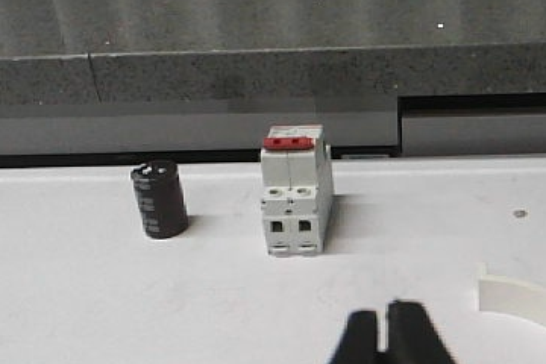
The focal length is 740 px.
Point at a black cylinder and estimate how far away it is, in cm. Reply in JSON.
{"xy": [160, 200], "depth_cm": 49.3}
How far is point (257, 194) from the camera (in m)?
0.553
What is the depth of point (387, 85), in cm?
55.6
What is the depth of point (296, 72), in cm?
55.5
